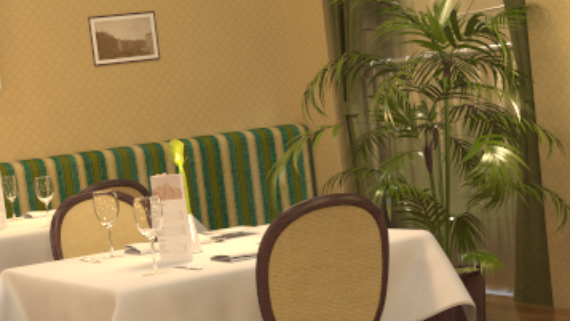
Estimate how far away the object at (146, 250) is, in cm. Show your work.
Opposite edges: (126, 248), (202, 245)
True span ≈ 26.6 cm
Span in pixels = √((202 - 126)² + (248 - 245)²) = 76 px
Focal length ≈ 1420 px
Distance = focal length · true span / span in pixels = 1420 · 26.6 / 76 = 497.0 cm
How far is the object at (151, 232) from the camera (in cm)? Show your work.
Opposite edges: (149, 196), (155, 273)
True span ≈ 22.8 cm
Span in pixels = √((155 - 149)² + (273 - 196)²) = 77 px
Distance = focal length · true span / span in pixels = 1420 · 22.8 / 77 = 420.5 cm
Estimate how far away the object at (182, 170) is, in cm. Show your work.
Opposite edges: (176, 139), (200, 251)
True span ≈ 37.9 cm
Span in pixels = √((200 - 176)² + (251 - 139)²) = 115 px
Distance = focal length · true span / span in pixels = 1420 · 37.9 / 115 = 468.0 cm
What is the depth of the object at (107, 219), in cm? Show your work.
Opposite edges: (102, 188), (111, 258)
True span ≈ 23.9 cm
Span in pixels = √((111 - 102)² + (258 - 188)²) = 71 px
Distance = focal length · true span / span in pixels = 1420 · 23.9 / 71 = 478.0 cm
